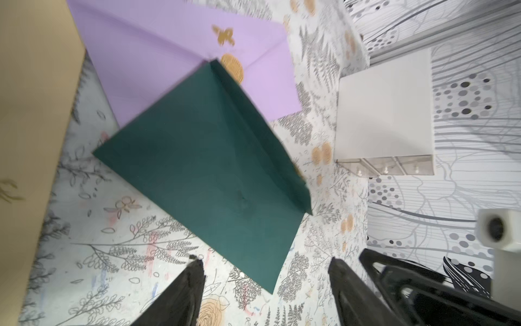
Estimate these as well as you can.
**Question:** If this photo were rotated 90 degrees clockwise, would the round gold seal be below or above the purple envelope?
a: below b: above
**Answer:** a

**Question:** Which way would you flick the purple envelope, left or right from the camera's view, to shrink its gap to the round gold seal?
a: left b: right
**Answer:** b

